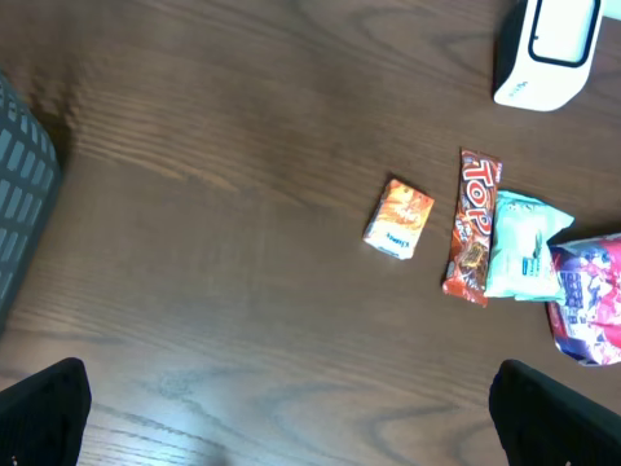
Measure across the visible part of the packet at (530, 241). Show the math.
True span ≈ 11.4 cm
Edges: (523, 299), (536, 199)
Apparent span = √((536 - 523)² + (299 - 199)²) = 101 px
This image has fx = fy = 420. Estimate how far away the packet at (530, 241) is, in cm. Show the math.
Distance from the camera = focal length · true span / apparent span = 420 · 11.4 / 101 = 47.4 cm
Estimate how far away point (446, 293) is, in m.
0.476
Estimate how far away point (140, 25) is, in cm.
49.5
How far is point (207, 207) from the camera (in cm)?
46.8
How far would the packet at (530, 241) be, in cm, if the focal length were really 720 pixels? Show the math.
Distance from the camera = focal length · true span / apparent span = 720 · 11.4 / 101 = 81.3 cm
